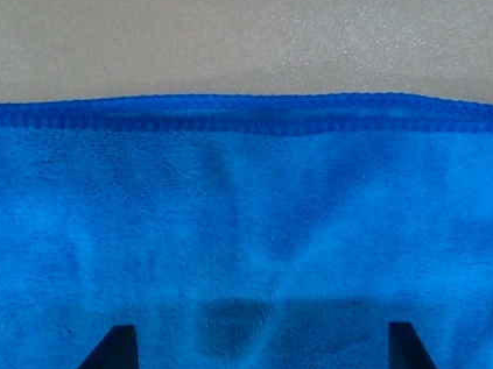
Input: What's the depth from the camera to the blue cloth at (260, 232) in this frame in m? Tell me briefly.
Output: Depth: 0.159 m.
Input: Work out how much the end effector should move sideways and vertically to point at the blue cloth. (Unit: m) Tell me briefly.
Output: The move is 0.001 m left and 0.038 m up.
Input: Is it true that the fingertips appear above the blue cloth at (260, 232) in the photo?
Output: No.
